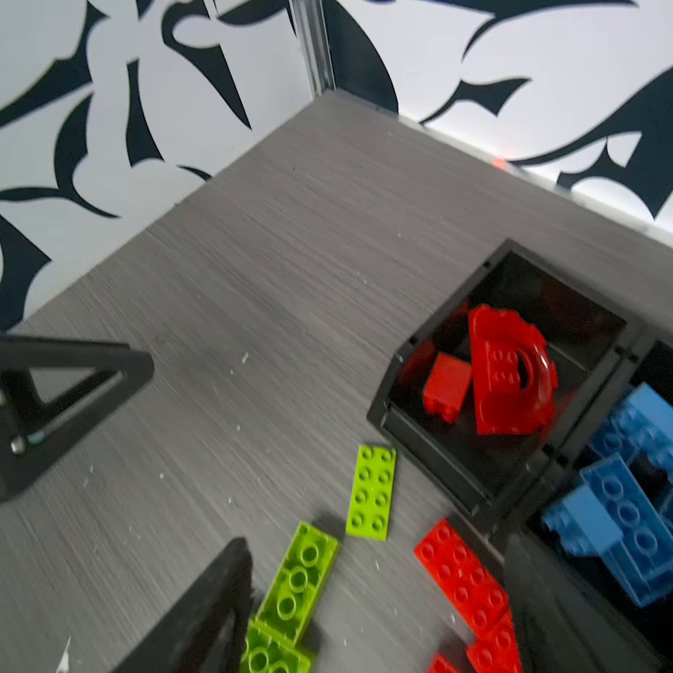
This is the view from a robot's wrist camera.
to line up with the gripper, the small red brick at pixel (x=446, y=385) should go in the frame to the left.
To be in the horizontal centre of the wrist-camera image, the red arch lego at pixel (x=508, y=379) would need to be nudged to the left.
